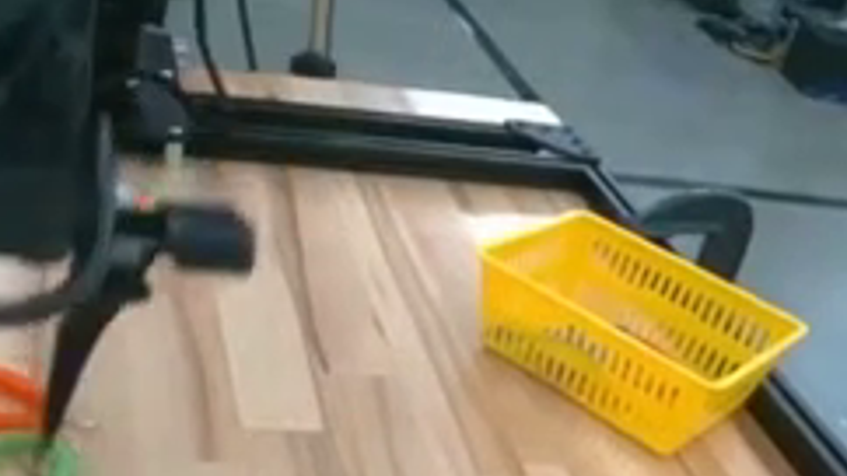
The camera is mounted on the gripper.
1. With the gripper opened to 30 centimeters, will the yellow basket at (614, 334) fit between the fingers?
yep
2. Work out how far the yellow basket at (614, 334) is from the camera's viewpoint.
57.1 centimeters
